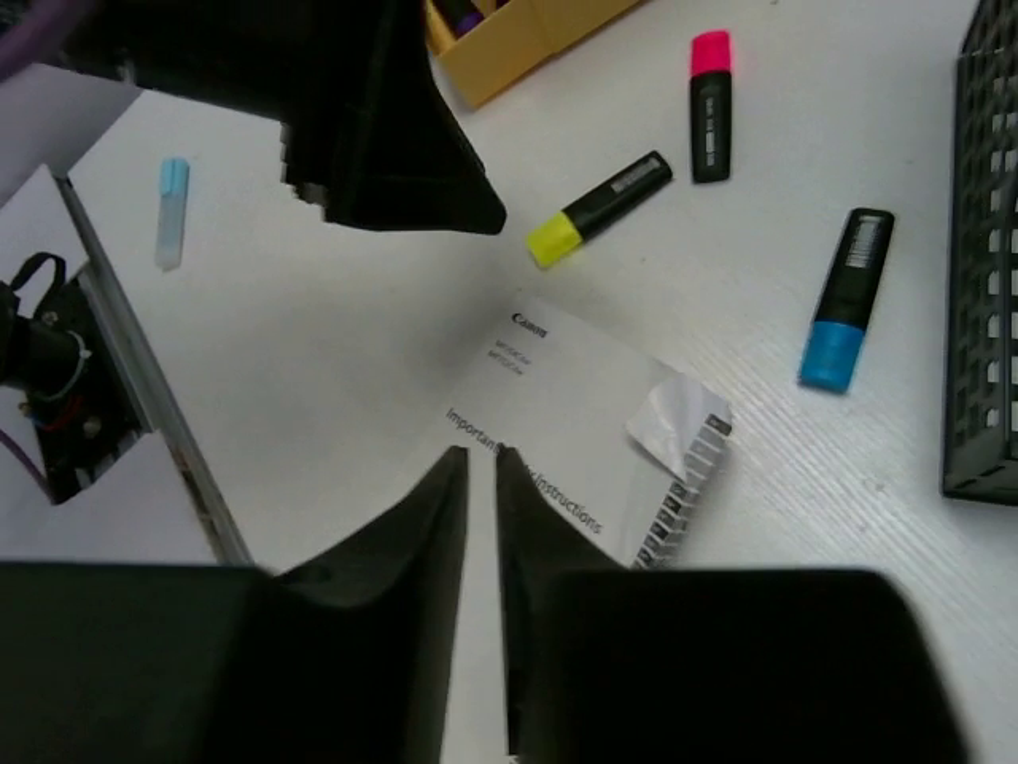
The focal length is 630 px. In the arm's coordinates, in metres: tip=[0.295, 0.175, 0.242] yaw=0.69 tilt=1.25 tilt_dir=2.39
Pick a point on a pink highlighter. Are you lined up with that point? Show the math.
Pink highlighter: pixel (711, 48)
Spot straight below the gripper: (634, 543)
Offset right in the picture ≈ 0.070 m
Offset up in the picture ≈ 0.314 m
Picture right, in the arm's axes = (cos(yaw), sin(yaw)) = (cos(0.69), sin(0.69)) = (0.771, 0.637)
Picture up, in the arm's axes = (-sin(yaw), cos(yaw)) = (-0.637, 0.771)
Move = offset right × picture right + offset up × picture up = 0.070 × (0.771, 0.637) + 0.314 × (-0.637, 0.771) = (-0.146, 0.287) m
Goal = tip + move = (0.295, 0.175) + (-0.146, 0.287) = (0.149, 0.462) m
Length of the move = √((-0.146)² + 0.287²) = 0.322 m
Lined up (within 0.02 m)? 0.322 ≥ 0.02, so no
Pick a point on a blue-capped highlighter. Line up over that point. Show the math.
Blue-capped highlighter: pixel (839, 322)
Spot straight below the gripper: (634, 543)
Offset right in the picture ≈ 0.114 m
Offset up in the picture ≈ 0.113 m
Picture right, in the arm's axes = (cos(yaw), sin(yaw)) = (cos(0.69), sin(0.69)) = (0.771, 0.637)
Picture up, in the arm's axes = (-sin(yaw), cos(yaw)) = (-0.637, 0.771)
Move = offset right × picture right + offset up × picture up = 0.114 × (0.771, 0.637) + 0.113 × (-0.637, 0.771) = (0.016, 0.160) m
Goal = tip + move = (0.295, 0.175) + (0.016, 0.160) = (0.311, 0.335) m
Length of the move = √(0.016² + 0.160²) = 0.161 m
Already lined up (within 0.02 m)? 0.161 ≥ 0.02, so no
